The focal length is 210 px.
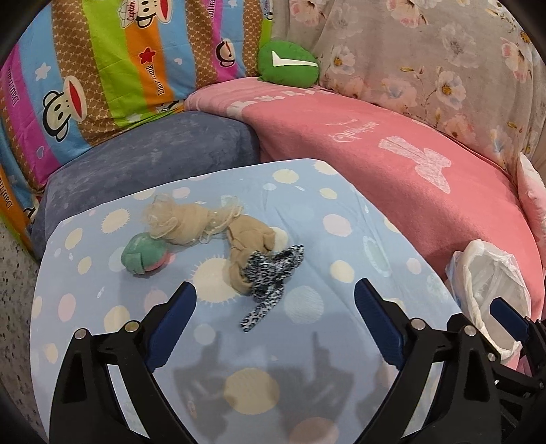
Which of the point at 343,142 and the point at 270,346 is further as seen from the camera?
the point at 343,142

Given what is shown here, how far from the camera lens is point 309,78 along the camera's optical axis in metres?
0.961

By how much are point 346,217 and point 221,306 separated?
234 mm

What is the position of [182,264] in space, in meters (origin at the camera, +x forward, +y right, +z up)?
(0.250, -0.118, -0.056)

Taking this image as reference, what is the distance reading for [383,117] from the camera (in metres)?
0.692

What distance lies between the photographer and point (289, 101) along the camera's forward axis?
0.673m

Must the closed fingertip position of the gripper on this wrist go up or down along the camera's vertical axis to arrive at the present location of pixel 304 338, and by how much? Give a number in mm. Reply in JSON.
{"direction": "down", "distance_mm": 88}

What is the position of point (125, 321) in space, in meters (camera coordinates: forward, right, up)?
(0.184, -0.177, -0.120)

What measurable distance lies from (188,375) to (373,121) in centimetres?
81.7

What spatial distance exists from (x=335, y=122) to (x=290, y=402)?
0.636 m

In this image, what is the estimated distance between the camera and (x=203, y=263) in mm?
254

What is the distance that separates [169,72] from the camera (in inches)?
23.87

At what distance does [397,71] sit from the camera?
2.190ft

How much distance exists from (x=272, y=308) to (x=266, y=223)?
5.16 inches

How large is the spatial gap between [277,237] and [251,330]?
13.4 centimetres

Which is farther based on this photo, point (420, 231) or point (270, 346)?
point (420, 231)

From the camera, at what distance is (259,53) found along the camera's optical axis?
0.877 m

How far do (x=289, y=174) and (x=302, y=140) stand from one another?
167 millimetres

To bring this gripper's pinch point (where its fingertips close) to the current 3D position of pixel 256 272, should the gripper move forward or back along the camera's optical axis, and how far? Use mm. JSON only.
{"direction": "forward", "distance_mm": 76}

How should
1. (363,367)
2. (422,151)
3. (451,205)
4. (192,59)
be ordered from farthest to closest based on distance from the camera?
(192,59)
(422,151)
(451,205)
(363,367)

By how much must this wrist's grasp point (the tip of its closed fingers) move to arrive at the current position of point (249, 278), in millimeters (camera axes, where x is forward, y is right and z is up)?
(79, -25, -24)

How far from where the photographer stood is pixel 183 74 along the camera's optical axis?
66.2 centimetres

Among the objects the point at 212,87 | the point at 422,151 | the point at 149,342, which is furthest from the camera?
the point at 212,87

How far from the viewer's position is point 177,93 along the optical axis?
0.721m

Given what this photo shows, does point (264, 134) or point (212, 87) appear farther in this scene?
point (212, 87)

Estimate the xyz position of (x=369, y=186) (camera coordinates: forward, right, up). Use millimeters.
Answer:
(441, 218, 79)

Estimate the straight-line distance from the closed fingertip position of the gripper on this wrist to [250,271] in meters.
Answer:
0.075
